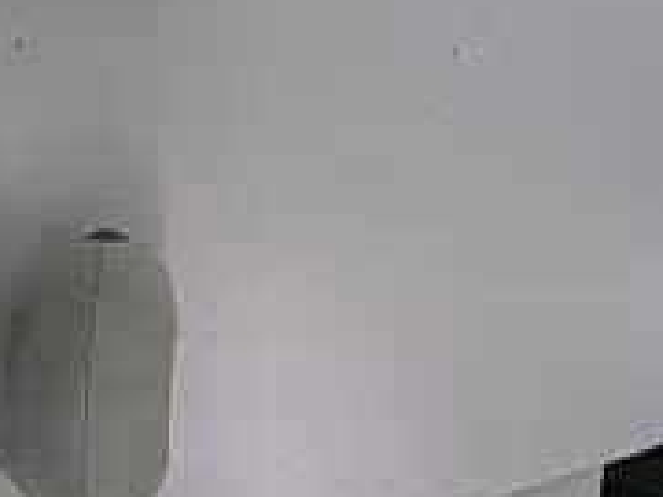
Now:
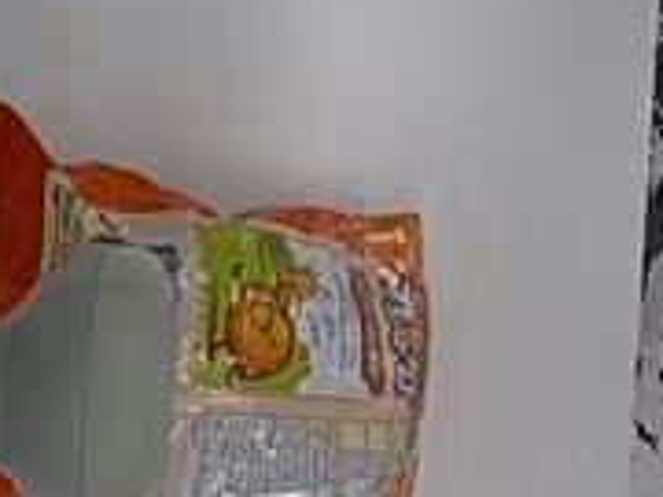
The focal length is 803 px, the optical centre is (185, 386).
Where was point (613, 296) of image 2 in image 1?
out of view
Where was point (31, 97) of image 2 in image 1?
out of view
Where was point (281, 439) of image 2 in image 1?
out of view
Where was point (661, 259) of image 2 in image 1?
out of view
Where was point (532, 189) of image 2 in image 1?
out of view
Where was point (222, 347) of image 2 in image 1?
out of view
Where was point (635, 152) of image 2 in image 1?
out of view
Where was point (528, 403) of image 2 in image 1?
out of view
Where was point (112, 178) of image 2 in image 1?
out of view
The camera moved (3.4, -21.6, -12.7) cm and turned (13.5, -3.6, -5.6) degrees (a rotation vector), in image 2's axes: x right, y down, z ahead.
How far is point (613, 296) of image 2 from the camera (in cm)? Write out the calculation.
Same point in image 1: out of view, so can't triangulate
Depth ≈ 50.7 cm
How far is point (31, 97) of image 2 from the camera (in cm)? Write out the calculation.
Same point in image 1: out of view, so can't triangulate
Depth ≈ 33.7 cm
